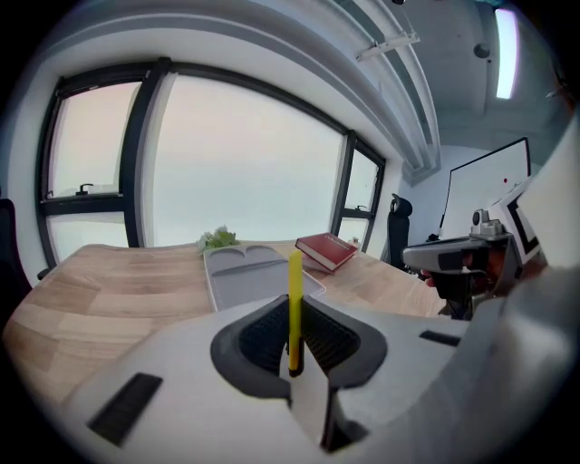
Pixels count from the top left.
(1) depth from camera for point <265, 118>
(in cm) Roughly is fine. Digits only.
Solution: 75
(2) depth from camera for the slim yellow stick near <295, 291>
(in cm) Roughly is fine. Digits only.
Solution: 10
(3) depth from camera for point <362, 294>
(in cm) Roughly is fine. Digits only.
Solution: 36
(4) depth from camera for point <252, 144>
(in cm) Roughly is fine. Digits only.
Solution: 77
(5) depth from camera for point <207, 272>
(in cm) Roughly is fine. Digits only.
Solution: 24
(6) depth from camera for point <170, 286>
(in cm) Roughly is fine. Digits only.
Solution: 27
